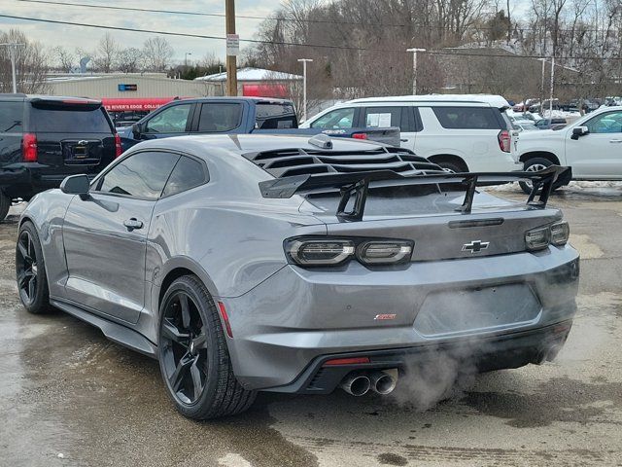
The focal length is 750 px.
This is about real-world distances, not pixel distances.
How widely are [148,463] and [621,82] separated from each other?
59219 millimetres

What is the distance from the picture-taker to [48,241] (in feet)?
18.7

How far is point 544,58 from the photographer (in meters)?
65.6

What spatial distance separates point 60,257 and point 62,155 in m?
5.49

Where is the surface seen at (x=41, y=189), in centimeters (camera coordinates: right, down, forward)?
(-375, -61, 1049)

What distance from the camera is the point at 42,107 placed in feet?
34.7

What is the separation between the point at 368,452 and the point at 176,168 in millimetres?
2035

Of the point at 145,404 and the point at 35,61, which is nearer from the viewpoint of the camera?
the point at 145,404

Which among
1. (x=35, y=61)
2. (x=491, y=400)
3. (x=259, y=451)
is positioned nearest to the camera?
(x=259, y=451)

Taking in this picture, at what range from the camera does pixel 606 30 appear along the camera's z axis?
71.3m

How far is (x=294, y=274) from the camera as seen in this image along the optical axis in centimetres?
340

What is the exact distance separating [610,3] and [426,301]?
8145 centimetres

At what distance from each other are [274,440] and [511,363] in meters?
1.24

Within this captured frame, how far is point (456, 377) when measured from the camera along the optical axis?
3801mm

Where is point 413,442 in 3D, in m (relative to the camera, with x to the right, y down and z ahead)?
(0.50, 1.02, 3.70)

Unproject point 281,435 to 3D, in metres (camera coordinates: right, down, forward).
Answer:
(-0.15, 1.01, 3.79)

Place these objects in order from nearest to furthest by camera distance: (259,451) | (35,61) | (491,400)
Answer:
(259,451), (491,400), (35,61)

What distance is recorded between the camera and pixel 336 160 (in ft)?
14.8

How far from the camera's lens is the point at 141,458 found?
353cm

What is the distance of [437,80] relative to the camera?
41688mm

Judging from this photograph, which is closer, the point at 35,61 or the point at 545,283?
the point at 545,283

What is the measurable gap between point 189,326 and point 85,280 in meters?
1.47
